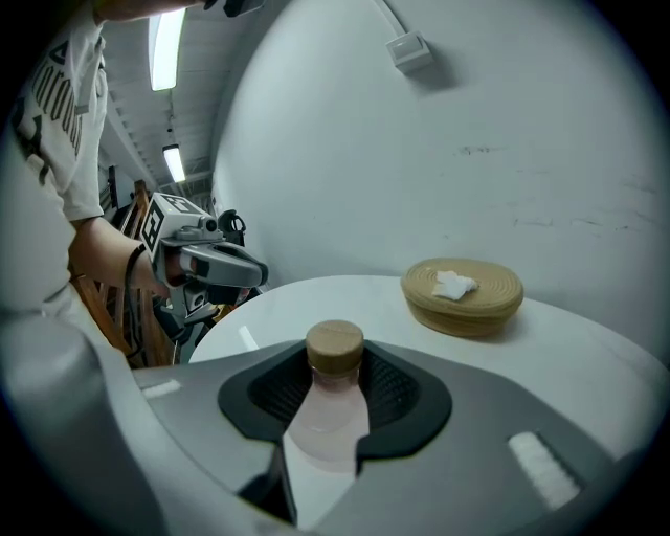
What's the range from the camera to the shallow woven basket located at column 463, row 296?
0.201 m.
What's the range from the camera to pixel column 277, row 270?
1.310 m.
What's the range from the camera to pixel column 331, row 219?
0.616 m.
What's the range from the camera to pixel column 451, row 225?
0.329 m.
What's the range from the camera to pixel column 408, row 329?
0.286 m.
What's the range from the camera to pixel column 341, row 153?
0.459 m.
